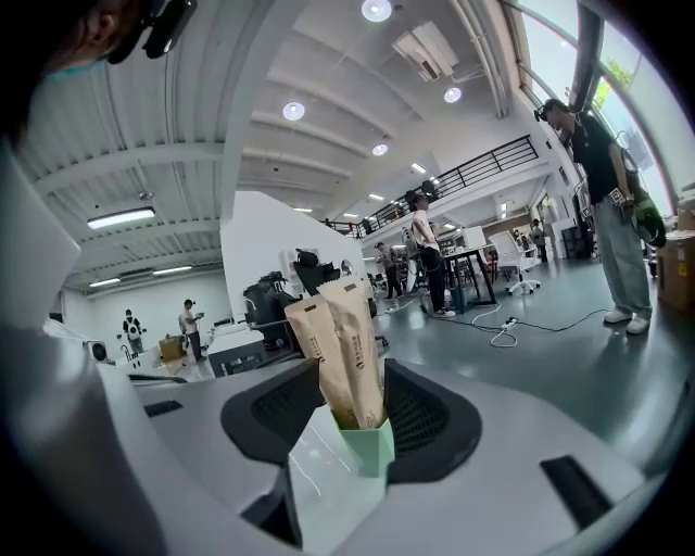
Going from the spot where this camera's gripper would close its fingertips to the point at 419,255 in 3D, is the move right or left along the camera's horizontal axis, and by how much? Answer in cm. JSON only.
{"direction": "right", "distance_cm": 84.3}

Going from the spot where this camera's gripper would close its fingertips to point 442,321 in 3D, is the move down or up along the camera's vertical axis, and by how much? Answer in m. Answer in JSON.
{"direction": "down", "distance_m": 0.451}

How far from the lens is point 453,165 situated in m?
4.145

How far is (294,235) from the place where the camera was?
12.399ft

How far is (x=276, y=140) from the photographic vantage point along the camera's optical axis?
161.16 inches

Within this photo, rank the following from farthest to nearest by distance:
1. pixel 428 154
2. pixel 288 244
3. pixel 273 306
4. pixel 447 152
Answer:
1. pixel 428 154
2. pixel 447 152
3. pixel 288 244
4. pixel 273 306

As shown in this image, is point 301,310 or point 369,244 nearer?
point 301,310

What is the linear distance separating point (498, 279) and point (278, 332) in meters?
4.358

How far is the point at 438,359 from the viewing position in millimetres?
1060

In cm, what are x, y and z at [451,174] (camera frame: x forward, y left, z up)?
(435.5, -334.6, 345.5)

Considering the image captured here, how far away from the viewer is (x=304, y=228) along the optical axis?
4.034m

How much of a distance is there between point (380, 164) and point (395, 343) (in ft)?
22.666

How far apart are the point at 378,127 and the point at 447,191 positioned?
3208mm

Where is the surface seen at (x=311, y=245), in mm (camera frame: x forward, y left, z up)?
(4052, 967, 843)

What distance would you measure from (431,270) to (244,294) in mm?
2795

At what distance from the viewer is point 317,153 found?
16.954ft

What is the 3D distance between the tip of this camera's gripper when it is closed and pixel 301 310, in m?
0.073

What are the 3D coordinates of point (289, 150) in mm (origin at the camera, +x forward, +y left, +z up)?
(4650, 2075, 4466)

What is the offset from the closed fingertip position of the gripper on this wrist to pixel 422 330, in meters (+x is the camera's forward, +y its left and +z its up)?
(1.588, -0.824, -0.519)

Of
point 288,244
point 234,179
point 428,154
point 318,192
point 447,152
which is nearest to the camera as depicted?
point 234,179

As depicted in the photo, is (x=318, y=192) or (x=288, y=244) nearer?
(x=288, y=244)

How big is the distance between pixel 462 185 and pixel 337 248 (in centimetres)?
446.1

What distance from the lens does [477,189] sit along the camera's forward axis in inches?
144.89

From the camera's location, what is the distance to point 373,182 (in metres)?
6.397

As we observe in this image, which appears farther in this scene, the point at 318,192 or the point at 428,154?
the point at 318,192

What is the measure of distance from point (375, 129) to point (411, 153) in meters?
1.544

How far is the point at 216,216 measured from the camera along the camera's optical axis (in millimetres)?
2548
